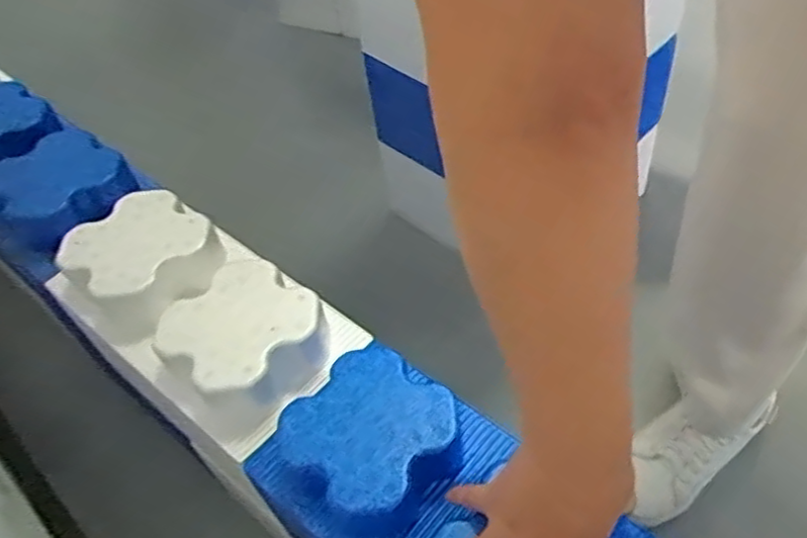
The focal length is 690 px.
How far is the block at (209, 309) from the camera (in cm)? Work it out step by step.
Edges: (115, 202), (320, 389)
Real size ≈ 25.2 cm
Size in the image = √((320 - 115)² + (389 - 202)²) = 277 px
Distance from the camera = focal length · real size / size in the image = 690 · 25.2 / 277 = 62.8 cm
